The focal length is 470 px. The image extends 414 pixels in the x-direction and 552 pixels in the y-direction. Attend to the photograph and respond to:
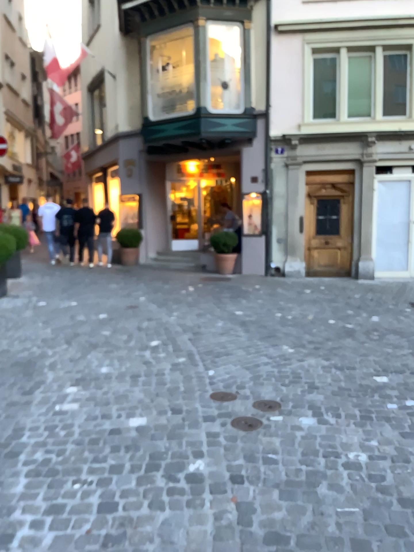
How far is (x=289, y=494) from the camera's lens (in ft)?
7.13

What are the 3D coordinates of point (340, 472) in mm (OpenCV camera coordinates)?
(673, 1011, 2336)

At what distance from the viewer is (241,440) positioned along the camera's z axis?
271 cm

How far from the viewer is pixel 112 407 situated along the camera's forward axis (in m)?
3.20

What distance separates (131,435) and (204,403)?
2.14 feet

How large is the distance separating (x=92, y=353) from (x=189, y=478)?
2.43 metres

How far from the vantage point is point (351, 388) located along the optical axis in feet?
11.4

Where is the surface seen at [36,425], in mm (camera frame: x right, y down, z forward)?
(-1070, 978, 2951)

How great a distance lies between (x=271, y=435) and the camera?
9.02 ft

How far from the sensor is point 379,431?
2.76m

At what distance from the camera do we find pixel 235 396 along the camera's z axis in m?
3.37

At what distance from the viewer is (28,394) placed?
346 cm

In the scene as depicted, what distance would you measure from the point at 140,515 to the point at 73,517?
291 millimetres

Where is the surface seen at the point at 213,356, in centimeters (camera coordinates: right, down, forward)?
(7, 81, 441)

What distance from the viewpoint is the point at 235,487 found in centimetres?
223

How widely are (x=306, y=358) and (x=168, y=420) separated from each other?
5.63 feet
